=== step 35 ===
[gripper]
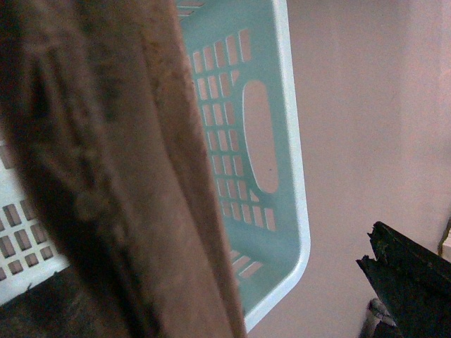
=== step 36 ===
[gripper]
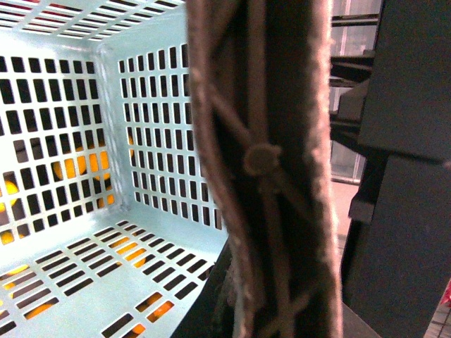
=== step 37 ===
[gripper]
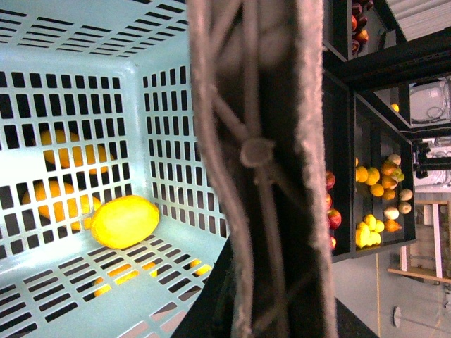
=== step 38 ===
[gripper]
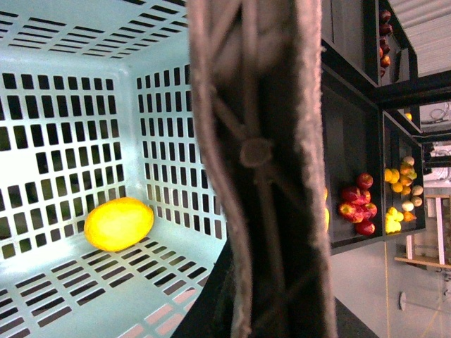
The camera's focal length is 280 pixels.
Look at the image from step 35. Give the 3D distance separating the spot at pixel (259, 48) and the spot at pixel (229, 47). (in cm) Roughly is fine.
4
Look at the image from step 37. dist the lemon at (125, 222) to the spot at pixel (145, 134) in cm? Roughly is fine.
11
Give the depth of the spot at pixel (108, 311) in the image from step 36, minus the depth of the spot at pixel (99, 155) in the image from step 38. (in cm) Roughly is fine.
-9
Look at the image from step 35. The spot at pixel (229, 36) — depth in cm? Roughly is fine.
26
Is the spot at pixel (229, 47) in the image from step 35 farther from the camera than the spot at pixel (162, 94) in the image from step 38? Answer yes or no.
no
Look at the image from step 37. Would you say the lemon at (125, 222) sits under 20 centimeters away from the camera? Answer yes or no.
no
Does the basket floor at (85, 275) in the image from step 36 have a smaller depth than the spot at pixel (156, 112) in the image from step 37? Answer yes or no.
yes
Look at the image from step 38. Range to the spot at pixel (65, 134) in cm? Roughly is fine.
29
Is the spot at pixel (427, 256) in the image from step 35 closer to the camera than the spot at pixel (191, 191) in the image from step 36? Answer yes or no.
yes
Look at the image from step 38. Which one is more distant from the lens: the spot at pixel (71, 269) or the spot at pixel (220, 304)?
spot at pixel (71, 269)
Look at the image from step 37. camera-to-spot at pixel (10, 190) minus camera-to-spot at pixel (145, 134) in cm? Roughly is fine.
-8
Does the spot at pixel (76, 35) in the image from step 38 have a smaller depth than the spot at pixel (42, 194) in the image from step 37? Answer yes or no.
yes
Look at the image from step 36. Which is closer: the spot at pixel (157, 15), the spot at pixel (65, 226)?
spot at pixel (157, 15)
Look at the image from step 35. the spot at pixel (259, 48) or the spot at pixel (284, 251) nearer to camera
spot at pixel (259, 48)
